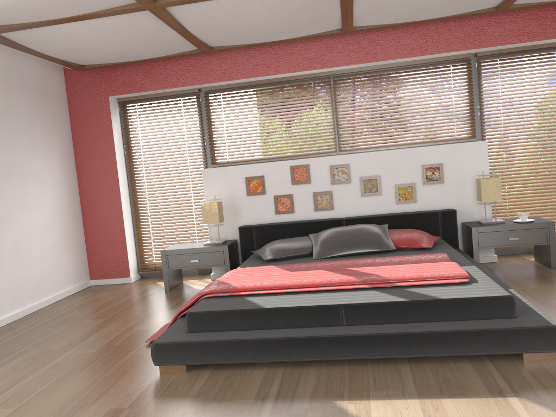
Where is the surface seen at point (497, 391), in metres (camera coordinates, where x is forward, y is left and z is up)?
(2.19, -1.00, -0.83)

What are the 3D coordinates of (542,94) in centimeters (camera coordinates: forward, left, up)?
(482, -265, 114)

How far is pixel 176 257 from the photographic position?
4805 millimetres

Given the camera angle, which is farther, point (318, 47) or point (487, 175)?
point (318, 47)

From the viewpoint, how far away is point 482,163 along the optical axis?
471cm

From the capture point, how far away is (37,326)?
13.2ft

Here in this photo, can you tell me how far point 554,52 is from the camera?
484 cm

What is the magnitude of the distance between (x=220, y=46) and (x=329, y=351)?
11.0 ft

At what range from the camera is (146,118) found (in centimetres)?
554

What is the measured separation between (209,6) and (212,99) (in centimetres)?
179

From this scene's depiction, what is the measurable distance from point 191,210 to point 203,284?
0.97 meters

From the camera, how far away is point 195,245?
4.93m

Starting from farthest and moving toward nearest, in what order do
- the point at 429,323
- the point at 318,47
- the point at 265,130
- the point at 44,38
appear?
the point at 265,130
the point at 318,47
the point at 44,38
the point at 429,323

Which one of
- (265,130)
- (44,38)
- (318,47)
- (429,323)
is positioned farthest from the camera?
(265,130)

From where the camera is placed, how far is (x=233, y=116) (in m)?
5.32

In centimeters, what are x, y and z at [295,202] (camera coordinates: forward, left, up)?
(502, -18, 6)

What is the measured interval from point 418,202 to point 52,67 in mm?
4119

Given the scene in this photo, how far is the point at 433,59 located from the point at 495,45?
59cm

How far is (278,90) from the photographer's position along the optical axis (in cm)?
523

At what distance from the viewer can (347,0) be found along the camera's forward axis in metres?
3.74

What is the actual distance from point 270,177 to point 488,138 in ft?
7.45

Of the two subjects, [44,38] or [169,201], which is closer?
[44,38]

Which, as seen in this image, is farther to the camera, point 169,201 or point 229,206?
point 169,201
